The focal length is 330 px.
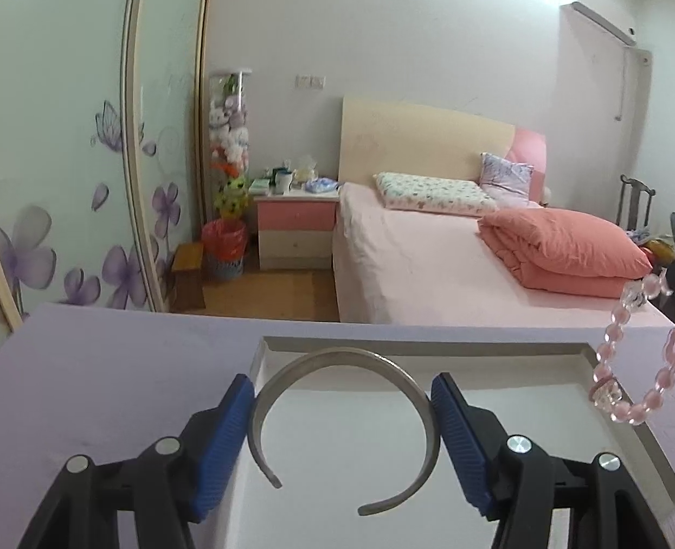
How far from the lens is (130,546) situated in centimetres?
12.1

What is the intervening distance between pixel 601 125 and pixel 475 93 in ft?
4.250

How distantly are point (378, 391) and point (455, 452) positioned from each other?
184 millimetres

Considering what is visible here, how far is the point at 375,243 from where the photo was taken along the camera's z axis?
1.302 metres

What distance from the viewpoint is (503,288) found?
108.2cm

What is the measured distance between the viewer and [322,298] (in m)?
1.749

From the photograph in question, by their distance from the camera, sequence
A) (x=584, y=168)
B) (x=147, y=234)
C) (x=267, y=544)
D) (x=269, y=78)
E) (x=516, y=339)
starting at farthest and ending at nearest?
(x=584, y=168), (x=269, y=78), (x=147, y=234), (x=516, y=339), (x=267, y=544)

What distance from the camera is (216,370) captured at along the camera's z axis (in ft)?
0.884

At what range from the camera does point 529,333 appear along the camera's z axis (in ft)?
1.121

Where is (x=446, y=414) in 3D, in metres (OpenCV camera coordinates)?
(0.034, 0.043, 0.093)

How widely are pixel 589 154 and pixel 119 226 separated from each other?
320.5cm

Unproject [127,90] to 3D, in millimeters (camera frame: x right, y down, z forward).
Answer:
(-823, -740, 969)

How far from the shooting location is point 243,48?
1.663 m

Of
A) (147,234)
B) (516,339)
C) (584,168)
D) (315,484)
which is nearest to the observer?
(315,484)

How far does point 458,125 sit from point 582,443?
212.9 cm

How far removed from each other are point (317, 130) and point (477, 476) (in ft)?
6.982

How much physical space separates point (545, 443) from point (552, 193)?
2.661m

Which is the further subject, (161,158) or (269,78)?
(269,78)

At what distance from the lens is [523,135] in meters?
1.953

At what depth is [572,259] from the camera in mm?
989

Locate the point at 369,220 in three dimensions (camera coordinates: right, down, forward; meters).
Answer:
(0.146, -0.250, 1.523)

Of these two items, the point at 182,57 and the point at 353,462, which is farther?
the point at 182,57

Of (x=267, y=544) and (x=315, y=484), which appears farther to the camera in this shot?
(x=315, y=484)
